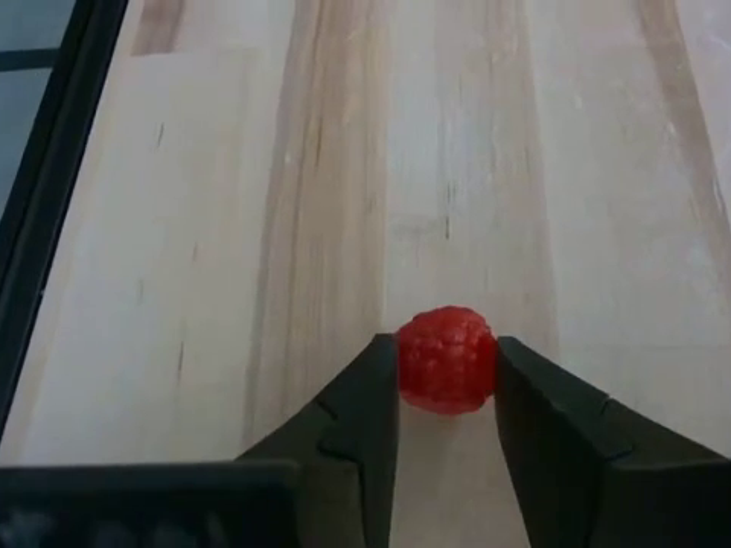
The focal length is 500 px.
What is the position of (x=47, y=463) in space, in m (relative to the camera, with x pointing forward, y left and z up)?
(0.132, 0.080, -0.048)

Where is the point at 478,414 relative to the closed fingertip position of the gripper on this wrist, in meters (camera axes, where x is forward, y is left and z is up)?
(0.008, -0.006, -0.015)

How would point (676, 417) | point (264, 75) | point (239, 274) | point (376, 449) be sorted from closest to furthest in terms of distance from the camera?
1. point (376, 449)
2. point (676, 417)
3. point (239, 274)
4. point (264, 75)

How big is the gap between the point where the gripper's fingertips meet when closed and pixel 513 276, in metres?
0.031

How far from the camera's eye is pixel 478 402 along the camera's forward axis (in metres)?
0.105

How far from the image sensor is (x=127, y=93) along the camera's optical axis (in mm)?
173

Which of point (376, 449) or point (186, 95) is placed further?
point (186, 95)

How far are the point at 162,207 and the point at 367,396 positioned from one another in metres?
0.106

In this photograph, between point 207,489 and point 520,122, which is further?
point 520,122

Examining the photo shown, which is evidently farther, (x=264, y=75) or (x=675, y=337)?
(x=264, y=75)

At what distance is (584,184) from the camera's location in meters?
0.131

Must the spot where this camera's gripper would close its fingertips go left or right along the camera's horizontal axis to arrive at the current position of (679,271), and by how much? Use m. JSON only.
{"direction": "right", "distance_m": 0.059}

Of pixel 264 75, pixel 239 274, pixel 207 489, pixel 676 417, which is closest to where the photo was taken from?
pixel 207 489

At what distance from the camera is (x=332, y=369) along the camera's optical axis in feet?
0.415

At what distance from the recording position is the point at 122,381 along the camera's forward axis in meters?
0.136

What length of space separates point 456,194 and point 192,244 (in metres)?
0.077

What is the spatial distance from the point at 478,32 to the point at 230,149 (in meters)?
0.087

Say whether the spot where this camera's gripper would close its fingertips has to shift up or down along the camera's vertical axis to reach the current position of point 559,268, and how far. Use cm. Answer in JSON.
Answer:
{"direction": "up", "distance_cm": 2.0}

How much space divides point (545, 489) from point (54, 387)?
0.128 metres

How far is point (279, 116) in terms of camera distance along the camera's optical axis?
0.158 meters

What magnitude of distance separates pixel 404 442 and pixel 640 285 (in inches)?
2.76

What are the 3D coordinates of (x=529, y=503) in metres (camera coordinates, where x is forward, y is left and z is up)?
(0.084, -0.029, -0.040)

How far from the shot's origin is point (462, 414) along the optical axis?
0.116m

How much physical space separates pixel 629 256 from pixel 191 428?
0.392 ft

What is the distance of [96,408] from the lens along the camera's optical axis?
0.135m

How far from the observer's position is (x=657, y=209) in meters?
0.124

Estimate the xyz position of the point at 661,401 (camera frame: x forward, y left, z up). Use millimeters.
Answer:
(108, -68, -29)
